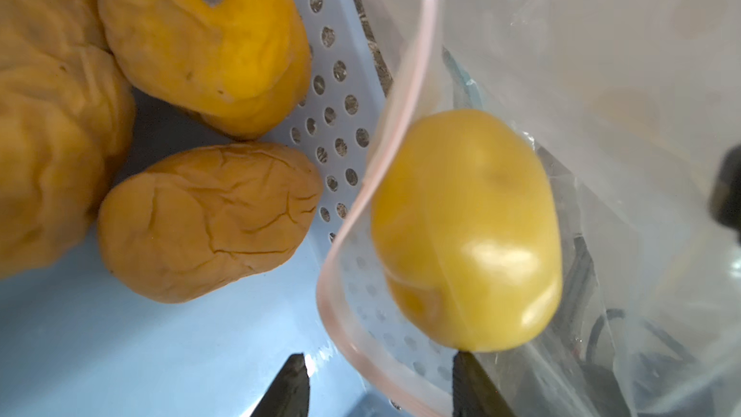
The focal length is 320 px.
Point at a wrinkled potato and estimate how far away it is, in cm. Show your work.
Pixel: (203, 222)
Edges: (186, 151), (234, 279)
Size in pixels = √((234 − 186)² + (279 − 151)²) = 137 px
Actual size ≈ 4.8 cm
Distance from the camera = focal length × actual size / size in pixels = 320 × 4.8 / 137 = 11.2 cm
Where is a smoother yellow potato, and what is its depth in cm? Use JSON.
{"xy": [206, 36], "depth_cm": 9.2}
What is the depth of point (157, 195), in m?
0.106
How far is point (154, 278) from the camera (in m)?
0.110
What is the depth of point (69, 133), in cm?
9.2
